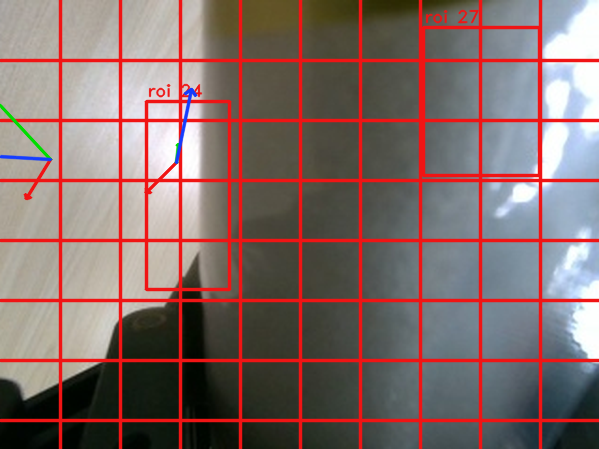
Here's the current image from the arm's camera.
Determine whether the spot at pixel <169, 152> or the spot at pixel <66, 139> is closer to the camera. The spot at pixel <66, 139>
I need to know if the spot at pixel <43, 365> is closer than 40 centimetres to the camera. Yes
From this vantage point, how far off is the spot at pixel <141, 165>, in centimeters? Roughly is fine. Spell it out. Twenty-six centimetres
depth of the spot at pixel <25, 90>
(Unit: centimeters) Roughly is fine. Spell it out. Sixteen centimetres
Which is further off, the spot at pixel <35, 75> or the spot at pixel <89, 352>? The spot at pixel <89, 352>
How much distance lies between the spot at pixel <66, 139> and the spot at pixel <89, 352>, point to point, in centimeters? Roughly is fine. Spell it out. Seventeen centimetres
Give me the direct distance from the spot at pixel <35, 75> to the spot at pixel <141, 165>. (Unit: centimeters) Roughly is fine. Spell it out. Ten centimetres
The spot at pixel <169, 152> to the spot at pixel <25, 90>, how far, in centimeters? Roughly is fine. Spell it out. Thirteen centimetres
